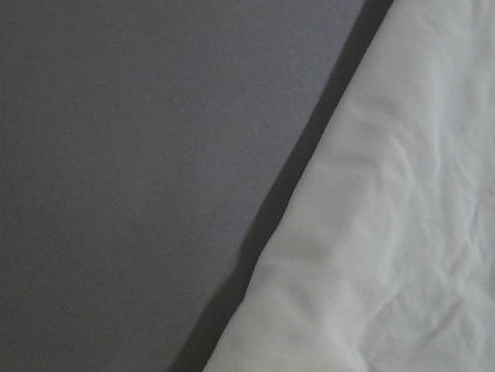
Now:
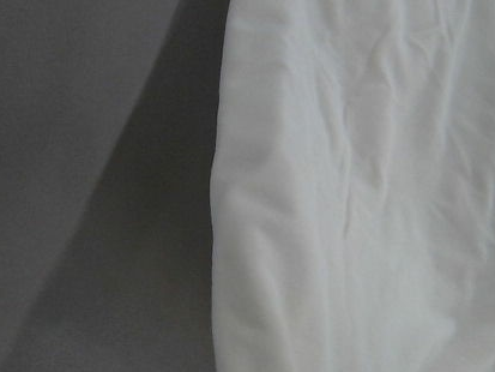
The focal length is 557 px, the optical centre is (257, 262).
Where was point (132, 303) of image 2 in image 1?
out of view
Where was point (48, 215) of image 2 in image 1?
out of view
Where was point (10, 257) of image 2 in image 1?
out of view
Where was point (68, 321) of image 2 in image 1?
out of view
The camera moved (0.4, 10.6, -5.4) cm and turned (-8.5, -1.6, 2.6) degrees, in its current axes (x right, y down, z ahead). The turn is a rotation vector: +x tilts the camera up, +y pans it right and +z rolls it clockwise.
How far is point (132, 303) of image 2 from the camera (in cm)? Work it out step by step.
In image 1: out of view, so can't triangulate
Depth by eye: about 23.3 cm
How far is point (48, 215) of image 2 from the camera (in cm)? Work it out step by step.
In image 1: out of view, so can't triangulate
Depth by eye: about 21.4 cm
